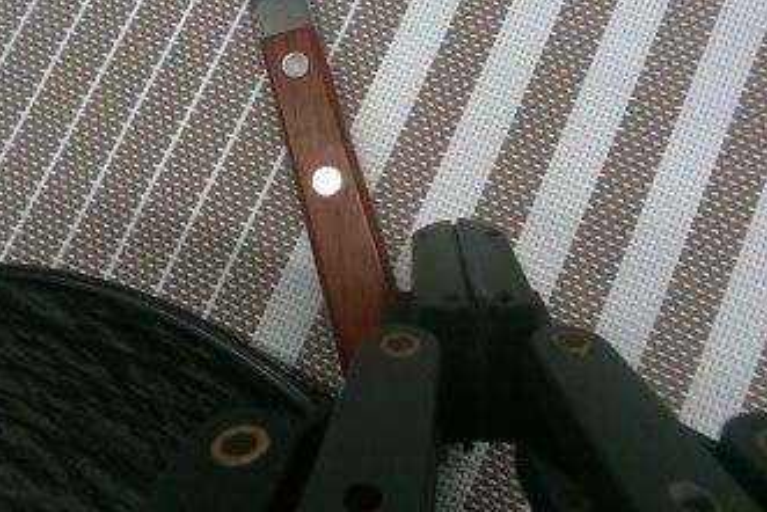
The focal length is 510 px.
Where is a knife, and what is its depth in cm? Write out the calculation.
Location: (337, 207)
Edge pixels: (290, 164), (353, 148)
Apparent size = sqrt((353 - 290)**2 + (164 - 148)**2) = 65 px
True size ~ 1.4 cm
Distance = focal length * true size / apparent size = 510 * 1.4 / 65 = 11.0 cm
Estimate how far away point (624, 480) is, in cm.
4.7
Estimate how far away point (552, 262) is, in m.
0.11
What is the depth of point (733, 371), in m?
0.10
